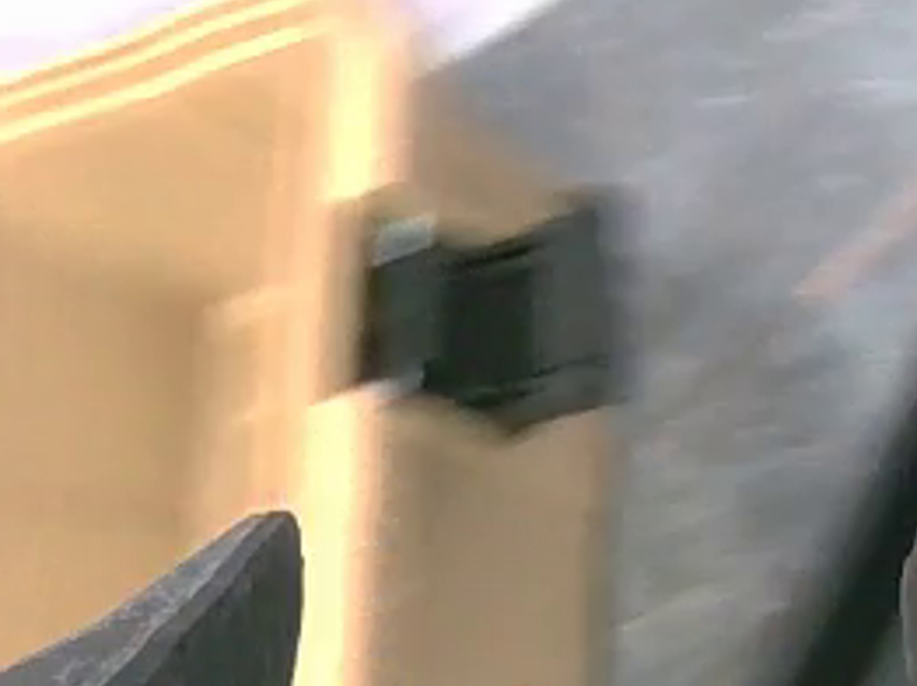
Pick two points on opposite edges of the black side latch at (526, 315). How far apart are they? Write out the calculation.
Physical span ~ 6.5 cm
Edges: (364, 330), (615, 307)
Span in the image = sqrt((615 - 364)**2 + (330 - 307)**2) = 252 px
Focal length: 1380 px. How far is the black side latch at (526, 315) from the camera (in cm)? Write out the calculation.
Distance = focal length * physical span / span in the image = 1380 * 6.5 / 252 = 35.6 cm
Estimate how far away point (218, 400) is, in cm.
58.2
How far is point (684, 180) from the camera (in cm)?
50.5
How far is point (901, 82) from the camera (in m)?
0.47
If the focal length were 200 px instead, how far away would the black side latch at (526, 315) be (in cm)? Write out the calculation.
Distance = focal length * physical span / span in the image = 200 * 6.5 / 252 = 5.2 cm
